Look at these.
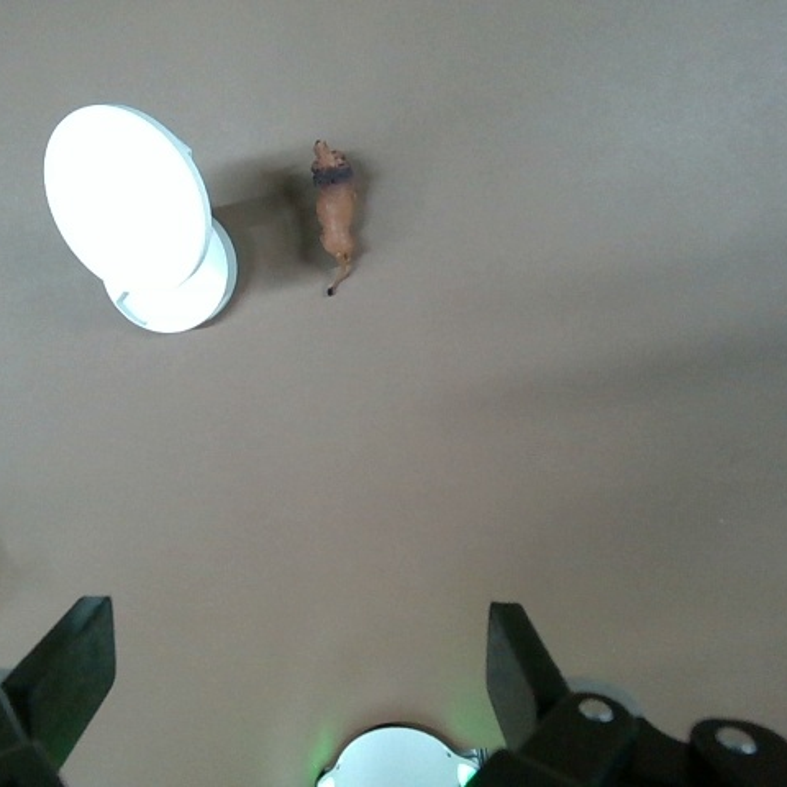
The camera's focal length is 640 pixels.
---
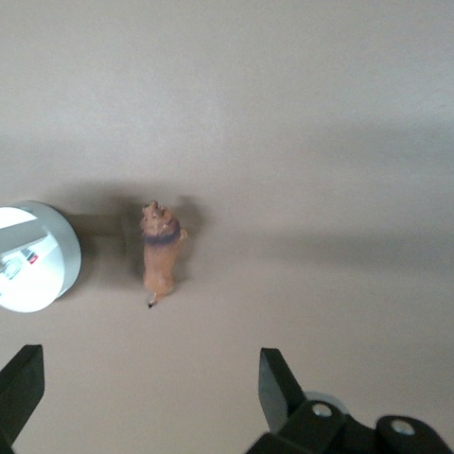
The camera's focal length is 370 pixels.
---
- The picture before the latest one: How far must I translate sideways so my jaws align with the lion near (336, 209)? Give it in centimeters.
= right by 0.6
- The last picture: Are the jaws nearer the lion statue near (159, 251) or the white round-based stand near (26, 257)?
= lion statue
